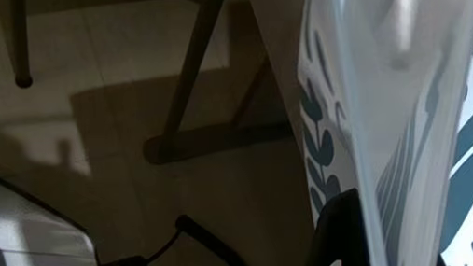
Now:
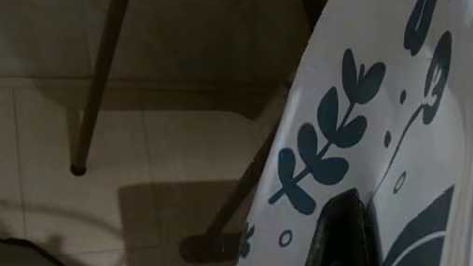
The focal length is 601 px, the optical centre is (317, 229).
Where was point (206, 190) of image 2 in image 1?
[161, 85]
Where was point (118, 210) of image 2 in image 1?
[74, 119]
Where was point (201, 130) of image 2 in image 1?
[148, 22]
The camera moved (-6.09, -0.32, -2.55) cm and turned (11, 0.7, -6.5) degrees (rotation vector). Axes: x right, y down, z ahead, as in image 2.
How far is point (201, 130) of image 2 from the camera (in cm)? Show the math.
In image 1: (148, 22)
Lens distortion: small
With the camera's turn undone = (148, 22) rotated by (-11, -0.7, 6.5) degrees = (165, 127)
Parallax in x = 165 − 201 = -36 px
Pixels from centre = 165 − 317 = -152 px
Depth = (focal length × move right − pixels from centre × move ahead) ÷ parallax = (601 × (-6.09) − (-152) × (-2.55)) ÷ (-36) = (-3660.09 − 387.6) ÷ (-36) = -4047.69 ÷ (-36) = 112.4 cm
